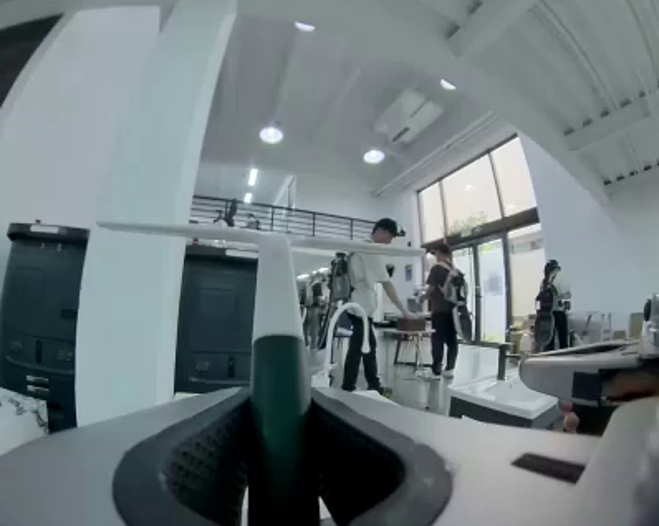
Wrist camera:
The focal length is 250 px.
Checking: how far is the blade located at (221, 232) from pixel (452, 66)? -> 5773 mm
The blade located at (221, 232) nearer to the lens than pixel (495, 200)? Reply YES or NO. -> YES
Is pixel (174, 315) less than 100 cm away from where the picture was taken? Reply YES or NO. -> YES
